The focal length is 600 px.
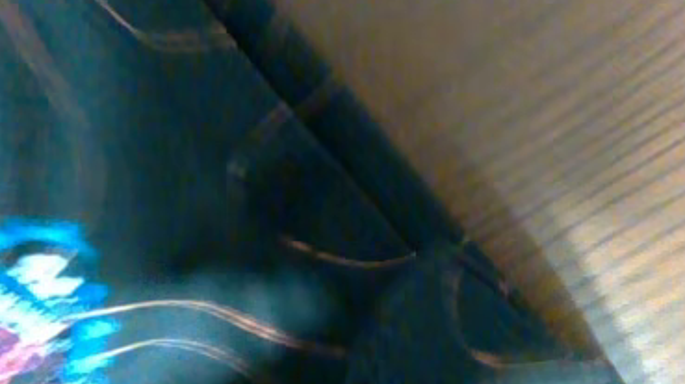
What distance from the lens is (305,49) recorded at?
4.45 inches

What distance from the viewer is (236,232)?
121 mm

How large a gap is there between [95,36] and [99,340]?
0.200 ft

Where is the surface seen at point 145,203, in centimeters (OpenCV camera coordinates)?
(-3.8, 0.2, 12.0)

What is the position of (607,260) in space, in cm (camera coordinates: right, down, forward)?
(5.4, 1.4, 12.0)

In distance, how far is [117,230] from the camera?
0.121 m

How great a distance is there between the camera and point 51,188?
0.120 meters

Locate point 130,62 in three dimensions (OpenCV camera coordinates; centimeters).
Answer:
(-3.9, -2.4, 11.5)

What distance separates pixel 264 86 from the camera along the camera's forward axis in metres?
0.115

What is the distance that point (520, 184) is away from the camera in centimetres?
11.7

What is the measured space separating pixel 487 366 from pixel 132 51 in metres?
0.094

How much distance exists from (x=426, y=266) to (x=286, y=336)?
0.032m

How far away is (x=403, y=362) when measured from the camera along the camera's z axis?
125 mm

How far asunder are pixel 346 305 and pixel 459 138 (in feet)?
0.134

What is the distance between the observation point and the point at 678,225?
0.387 ft

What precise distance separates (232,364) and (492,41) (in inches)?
3.29

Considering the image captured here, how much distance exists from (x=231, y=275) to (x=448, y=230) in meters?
0.045

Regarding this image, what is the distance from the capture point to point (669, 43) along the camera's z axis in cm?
11.1
